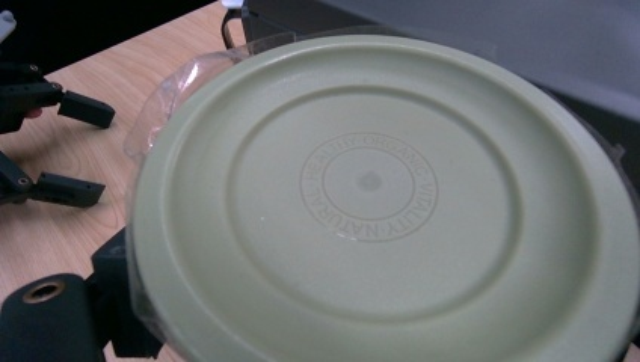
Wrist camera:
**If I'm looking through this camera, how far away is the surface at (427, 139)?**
3.4 inches

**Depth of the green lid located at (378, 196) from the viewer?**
3.0 inches

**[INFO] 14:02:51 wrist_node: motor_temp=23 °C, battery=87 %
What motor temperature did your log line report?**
23 °C

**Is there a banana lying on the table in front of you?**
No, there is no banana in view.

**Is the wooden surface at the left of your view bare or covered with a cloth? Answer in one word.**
Bare

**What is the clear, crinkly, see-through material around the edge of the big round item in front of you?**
It looks like clear plastic wrapping.

